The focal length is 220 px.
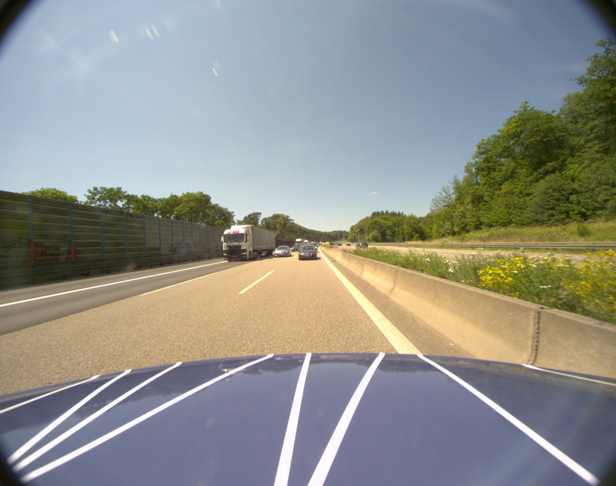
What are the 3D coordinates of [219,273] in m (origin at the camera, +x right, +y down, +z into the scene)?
(-5.75, 1.77, 13.82)

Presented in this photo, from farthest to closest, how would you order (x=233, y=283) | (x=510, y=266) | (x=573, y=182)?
(x=573, y=182)
(x=233, y=283)
(x=510, y=266)

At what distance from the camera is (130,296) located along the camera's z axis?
7.80 metres

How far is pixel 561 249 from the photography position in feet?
59.7

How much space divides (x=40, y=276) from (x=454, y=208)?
59.9 m

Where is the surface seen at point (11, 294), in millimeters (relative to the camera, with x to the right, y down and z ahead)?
(-12554, 2073, 9131)

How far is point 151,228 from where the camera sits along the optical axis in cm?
2116

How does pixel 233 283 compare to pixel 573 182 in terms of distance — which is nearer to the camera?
pixel 233 283

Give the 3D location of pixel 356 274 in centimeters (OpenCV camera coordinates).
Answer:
(216, 134, 985)

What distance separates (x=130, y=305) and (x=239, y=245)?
1614 centimetres

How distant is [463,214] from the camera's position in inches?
1570

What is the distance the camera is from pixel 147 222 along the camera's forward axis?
20664 millimetres

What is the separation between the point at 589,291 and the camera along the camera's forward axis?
2.15 meters

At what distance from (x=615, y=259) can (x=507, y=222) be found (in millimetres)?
21447

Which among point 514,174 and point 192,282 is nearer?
point 192,282

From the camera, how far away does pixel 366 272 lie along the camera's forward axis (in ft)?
28.1

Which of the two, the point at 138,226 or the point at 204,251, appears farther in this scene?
the point at 204,251

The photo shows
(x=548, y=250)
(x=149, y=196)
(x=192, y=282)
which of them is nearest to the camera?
(x=192, y=282)

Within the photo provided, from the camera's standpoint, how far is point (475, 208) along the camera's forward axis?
1472 inches

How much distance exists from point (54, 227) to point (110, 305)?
11731 mm

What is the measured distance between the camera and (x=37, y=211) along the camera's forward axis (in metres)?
12.4

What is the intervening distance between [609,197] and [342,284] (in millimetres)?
30886

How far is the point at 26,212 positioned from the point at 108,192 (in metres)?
50.5
